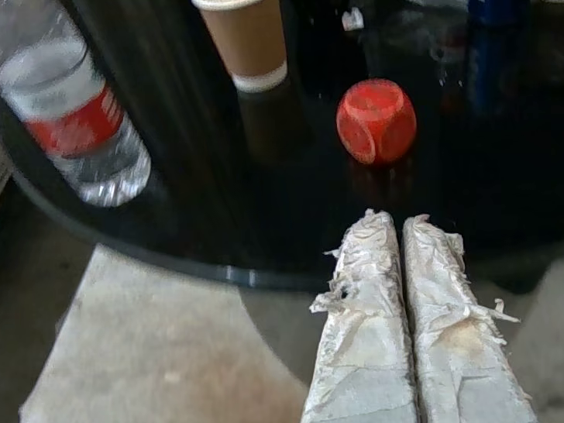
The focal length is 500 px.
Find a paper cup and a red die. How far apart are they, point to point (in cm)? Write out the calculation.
Paper cup: at (237, 5), depth ~ 43.7 cm
Red die: at (374, 118), depth ~ 39.1 cm
Offset in the image plane ~ 16.5 cm
Depth offset = 43.7 - 39.1 = 4.6 cm
Straight-line distance = sqrt(offset in the image plane**2 + depth offset**2) = sqrt(16.5**2 + 4.6**2) = 17.1 cm
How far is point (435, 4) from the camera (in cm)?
57.2
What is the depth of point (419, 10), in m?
0.57
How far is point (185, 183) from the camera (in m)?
0.44
